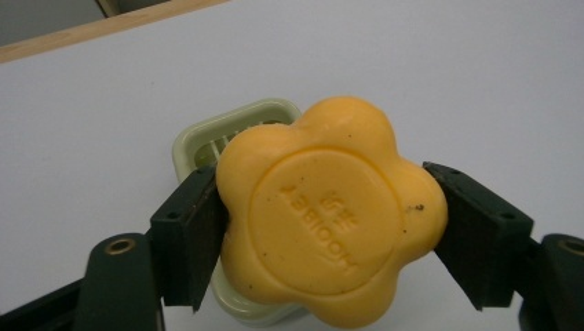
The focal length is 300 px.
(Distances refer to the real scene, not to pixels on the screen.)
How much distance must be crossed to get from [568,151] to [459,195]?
0.200m

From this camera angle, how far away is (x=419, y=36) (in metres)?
0.278

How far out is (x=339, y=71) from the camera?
0.849 feet

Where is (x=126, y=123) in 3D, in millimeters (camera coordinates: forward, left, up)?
(237, 132, 34)

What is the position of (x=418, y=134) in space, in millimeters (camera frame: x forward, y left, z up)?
(221, -93, 23)

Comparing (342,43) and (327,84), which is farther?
(342,43)

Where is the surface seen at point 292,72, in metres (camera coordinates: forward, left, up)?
(0.260, 0.000, 0.081)

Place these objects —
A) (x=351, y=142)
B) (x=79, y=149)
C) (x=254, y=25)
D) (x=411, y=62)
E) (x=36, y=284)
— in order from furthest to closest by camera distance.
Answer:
(x=254, y=25)
(x=411, y=62)
(x=79, y=149)
(x=36, y=284)
(x=351, y=142)

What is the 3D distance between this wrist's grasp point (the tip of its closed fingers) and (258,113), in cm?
10.1

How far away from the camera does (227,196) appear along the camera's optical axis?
0.076 meters

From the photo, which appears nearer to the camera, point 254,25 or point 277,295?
point 277,295

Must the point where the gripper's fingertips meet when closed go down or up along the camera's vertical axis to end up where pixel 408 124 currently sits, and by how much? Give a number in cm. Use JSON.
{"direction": "up", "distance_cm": 3.8}

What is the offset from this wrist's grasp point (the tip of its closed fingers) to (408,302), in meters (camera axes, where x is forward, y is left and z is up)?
(0.049, -0.054, -0.067)

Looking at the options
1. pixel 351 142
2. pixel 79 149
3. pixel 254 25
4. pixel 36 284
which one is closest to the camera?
pixel 351 142

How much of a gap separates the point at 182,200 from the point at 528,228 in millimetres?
80

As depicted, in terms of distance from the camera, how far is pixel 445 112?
9.09 inches

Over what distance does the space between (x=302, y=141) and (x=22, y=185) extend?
0.783 feet

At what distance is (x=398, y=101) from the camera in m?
0.238

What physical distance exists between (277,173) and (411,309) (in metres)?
0.135

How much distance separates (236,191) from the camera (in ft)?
0.244

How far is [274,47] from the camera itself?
278 mm

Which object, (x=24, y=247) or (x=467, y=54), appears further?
(x=467, y=54)

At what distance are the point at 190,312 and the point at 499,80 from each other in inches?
11.23

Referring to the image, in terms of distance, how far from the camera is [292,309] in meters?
0.158

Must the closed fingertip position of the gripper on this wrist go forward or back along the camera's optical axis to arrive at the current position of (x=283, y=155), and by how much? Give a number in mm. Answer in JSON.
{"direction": "back", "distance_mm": 41}

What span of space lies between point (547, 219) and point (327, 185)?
189 mm

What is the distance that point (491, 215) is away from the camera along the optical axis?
0.069m
